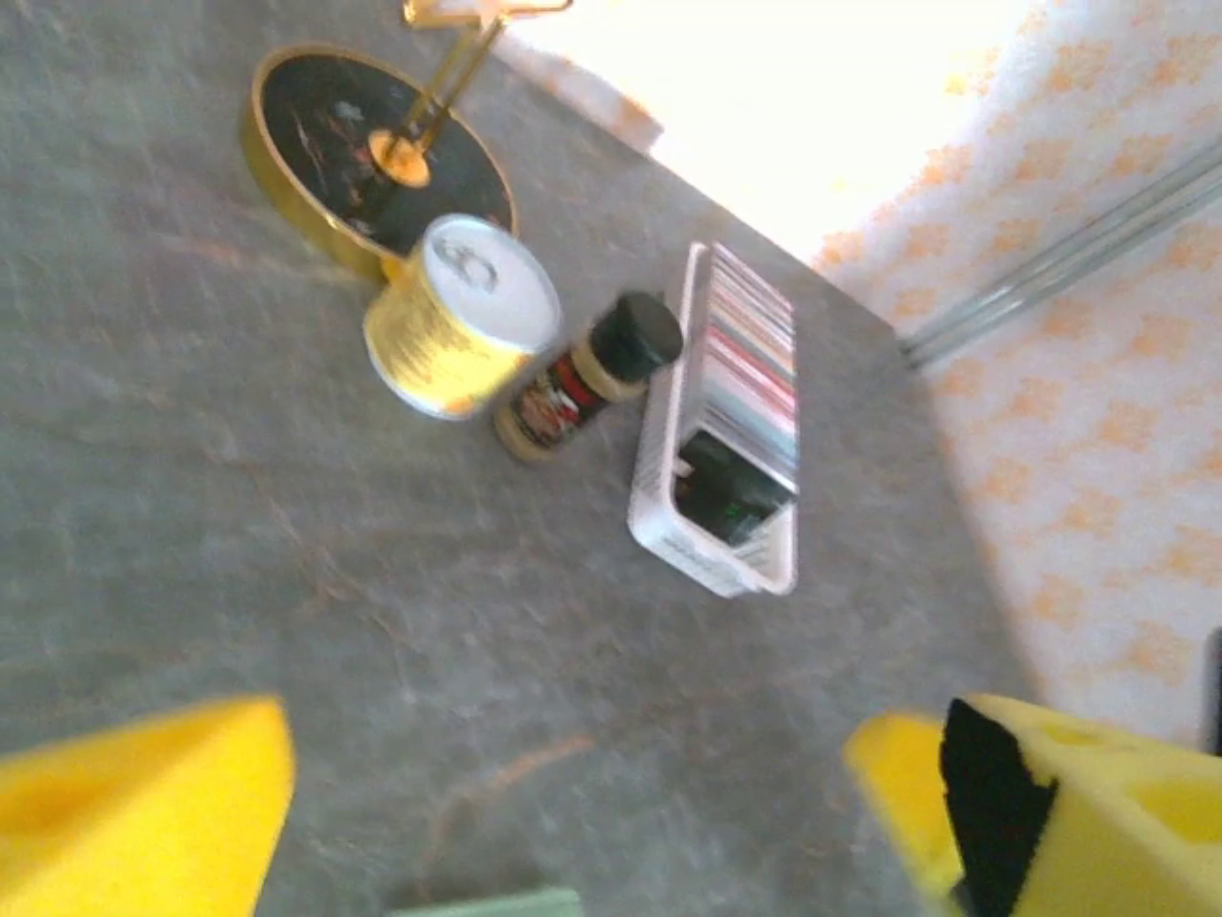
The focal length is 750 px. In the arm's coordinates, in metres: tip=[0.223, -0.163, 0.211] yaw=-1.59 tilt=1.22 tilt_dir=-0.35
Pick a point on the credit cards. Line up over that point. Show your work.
Credit cards: at (749, 352)
Going straight down, the gripper lands at: (161, 897)
Offset right in the picture ≈ 0.242 m
Offset up in the picture ≈ 0.328 m
Picture right, in the arm's axes = (cos(yaw), sin(yaw)) = (cos(-1.59), sin(-1.59)) = (-0.019, -1.000)
Picture up, in the arm's axes = (-sin(yaw), cos(yaw)) = (1.000, -0.019)
Move = offset right * picture right + offset up * picture up = 0.242 * (-0.019, -1.000) + 0.328 * (1.000, -0.019) = (0.323, -0.248) m
Goal = tip + move = (0.223, -0.163) + (0.323, -0.248) = (0.546, -0.411) m
Distance to move = sqrt(0.323^2 + (-0.248)^2) = 0.407 m
Lined up already (within 0.02 m)? 0.407 >= 0.02, so no
